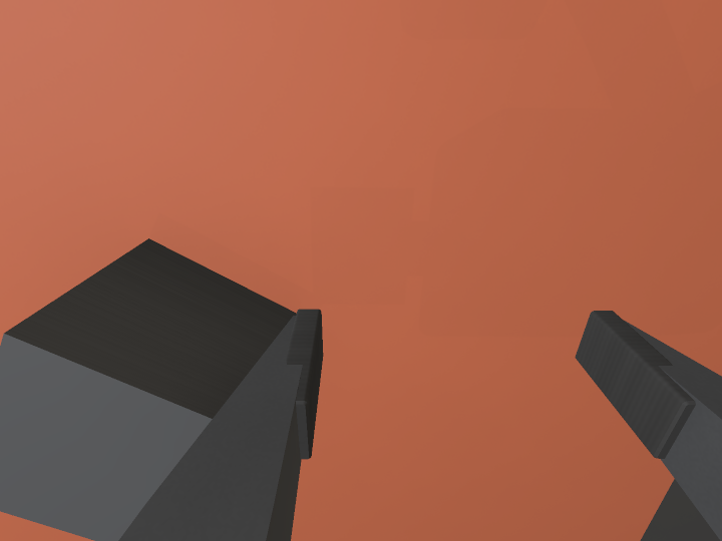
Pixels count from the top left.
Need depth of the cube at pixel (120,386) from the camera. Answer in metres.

0.082 m

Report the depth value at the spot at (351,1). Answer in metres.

0.102 m

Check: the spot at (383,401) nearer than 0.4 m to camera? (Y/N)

Y

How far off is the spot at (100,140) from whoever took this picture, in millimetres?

116 mm

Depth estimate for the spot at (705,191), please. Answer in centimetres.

12.5 cm

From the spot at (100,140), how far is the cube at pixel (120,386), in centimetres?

7.9 cm

